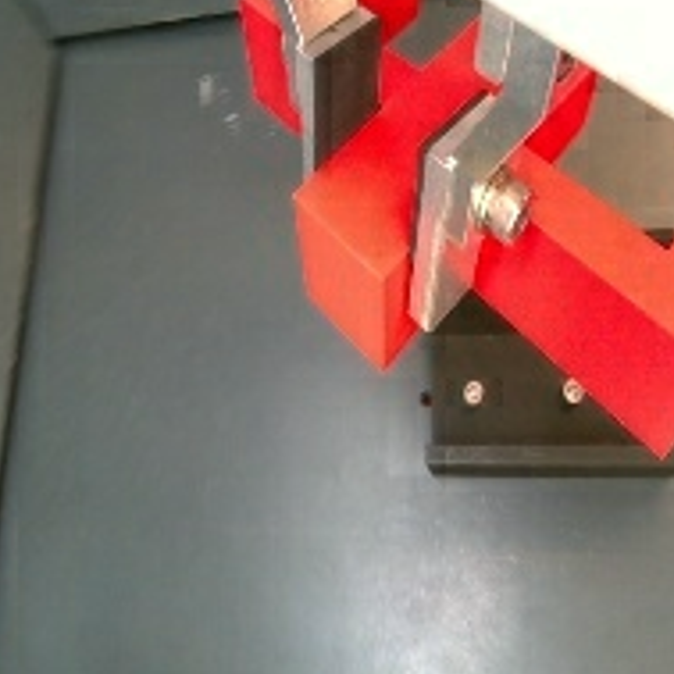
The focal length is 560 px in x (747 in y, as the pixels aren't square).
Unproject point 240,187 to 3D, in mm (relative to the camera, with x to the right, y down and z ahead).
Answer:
(-62, -73, 367)

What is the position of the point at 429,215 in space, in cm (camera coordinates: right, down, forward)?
(2.2, -2.1, 13.0)

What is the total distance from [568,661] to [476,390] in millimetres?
111

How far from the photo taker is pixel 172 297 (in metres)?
0.362

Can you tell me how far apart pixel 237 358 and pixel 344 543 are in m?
0.106

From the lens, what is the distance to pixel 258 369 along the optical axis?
0.339m

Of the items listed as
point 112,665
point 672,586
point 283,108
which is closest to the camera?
point 283,108

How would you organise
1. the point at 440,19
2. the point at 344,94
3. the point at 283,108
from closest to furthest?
the point at 344,94 → the point at 283,108 → the point at 440,19

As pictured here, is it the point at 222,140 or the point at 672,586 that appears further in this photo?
the point at 222,140

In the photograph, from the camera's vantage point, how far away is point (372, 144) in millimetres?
161

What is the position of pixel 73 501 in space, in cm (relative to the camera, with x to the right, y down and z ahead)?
(-16.5, 7.7, 34.9)

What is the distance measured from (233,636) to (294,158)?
0.723ft

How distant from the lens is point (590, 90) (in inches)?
7.53

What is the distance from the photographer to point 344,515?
0.311 m

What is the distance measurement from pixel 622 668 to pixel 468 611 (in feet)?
0.248

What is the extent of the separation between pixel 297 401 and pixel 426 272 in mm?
199

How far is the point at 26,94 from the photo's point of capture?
1.309 feet

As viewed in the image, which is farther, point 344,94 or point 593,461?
point 593,461

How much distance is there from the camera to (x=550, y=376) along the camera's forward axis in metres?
0.294

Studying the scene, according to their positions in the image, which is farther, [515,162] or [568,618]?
[568,618]

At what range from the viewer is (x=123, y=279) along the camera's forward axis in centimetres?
37.2

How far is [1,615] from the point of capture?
345 millimetres

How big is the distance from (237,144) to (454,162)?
0.915ft
